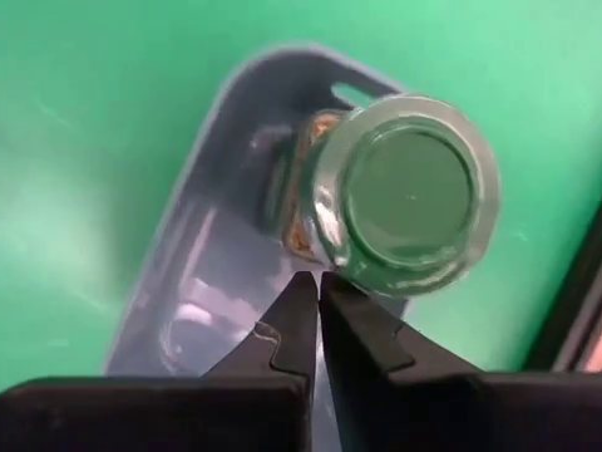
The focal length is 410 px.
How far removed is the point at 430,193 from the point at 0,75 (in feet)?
0.614

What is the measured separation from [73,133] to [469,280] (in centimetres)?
20.9

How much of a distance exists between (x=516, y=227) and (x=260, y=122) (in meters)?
0.148

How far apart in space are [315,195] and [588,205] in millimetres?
210

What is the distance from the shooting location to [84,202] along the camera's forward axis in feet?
0.596

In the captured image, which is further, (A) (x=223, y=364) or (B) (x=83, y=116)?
(B) (x=83, y=116)

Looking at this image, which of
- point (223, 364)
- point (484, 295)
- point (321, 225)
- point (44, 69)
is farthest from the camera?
point (484, 295)

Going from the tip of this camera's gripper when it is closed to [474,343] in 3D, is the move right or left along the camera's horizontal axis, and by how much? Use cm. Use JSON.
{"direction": "right", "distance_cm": 8.8}

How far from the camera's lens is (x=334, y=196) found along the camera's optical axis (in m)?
0.093

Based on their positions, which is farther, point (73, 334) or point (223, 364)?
point (73, 334)

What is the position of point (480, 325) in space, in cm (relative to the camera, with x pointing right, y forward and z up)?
(9.7, 22.4, -5.4)

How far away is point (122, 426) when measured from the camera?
0.115 feet

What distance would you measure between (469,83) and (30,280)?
0.768 ft

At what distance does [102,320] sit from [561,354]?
0.773 feet

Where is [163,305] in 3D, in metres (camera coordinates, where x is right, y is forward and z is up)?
(-0.065, 0.190, -0.037)

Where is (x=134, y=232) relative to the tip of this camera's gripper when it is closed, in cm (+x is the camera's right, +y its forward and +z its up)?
(-8.4, 7.7, 1.5)

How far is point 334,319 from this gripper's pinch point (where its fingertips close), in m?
0.021

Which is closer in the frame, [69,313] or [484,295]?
[69,313]

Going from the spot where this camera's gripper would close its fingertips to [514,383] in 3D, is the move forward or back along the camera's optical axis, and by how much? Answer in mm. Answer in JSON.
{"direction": "back", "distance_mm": 73}

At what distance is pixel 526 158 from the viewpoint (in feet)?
0.729

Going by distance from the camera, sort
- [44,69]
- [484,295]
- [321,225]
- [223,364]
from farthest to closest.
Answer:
[484,295], [44,69], [321,225], [223,364]

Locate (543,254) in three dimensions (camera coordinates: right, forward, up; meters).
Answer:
(0.133, 0.228, -0.015)

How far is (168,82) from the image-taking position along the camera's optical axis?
0.606 ft

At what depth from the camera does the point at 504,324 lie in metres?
0.227

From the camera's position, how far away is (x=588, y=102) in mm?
226

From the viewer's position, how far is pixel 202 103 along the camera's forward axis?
188 millimetres

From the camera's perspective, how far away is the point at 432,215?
0.095 m
